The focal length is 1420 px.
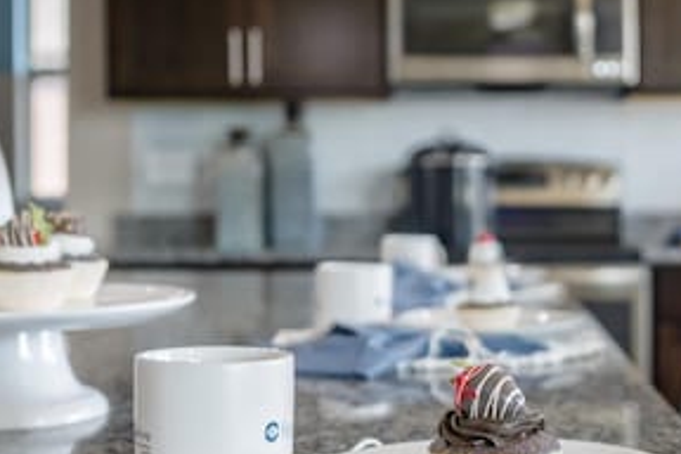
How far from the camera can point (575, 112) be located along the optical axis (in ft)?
14.8

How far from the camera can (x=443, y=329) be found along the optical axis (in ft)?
5.20

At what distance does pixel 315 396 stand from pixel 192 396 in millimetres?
502

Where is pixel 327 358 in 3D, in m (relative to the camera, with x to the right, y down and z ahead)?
(-0.01, 0.14, 1.49)

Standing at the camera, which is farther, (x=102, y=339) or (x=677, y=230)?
(x=677, y=230)

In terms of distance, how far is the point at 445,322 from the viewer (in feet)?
5.56

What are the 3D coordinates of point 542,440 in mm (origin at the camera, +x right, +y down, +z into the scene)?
(115, 122, 802)

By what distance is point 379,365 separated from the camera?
145cm

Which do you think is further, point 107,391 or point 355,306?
point 355,306

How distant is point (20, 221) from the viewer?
125cm

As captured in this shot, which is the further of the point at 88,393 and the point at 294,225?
the point at 294,225

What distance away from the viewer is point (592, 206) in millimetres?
4472

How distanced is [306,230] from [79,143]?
84 cm

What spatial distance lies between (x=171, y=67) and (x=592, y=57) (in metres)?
1.26

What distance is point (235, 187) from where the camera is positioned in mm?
4351

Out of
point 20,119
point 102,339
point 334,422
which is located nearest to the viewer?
point 334,422

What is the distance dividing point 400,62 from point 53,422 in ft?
10.1

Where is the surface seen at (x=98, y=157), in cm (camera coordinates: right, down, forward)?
(-78, -23, 472)

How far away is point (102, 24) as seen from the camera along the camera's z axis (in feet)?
15.4

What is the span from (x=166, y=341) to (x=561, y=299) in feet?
2.26

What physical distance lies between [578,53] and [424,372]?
283 cm

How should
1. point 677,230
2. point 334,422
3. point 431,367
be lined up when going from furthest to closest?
1. point 677,230
2. point 431,367
3. point 334,422

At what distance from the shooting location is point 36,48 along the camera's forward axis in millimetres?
7931
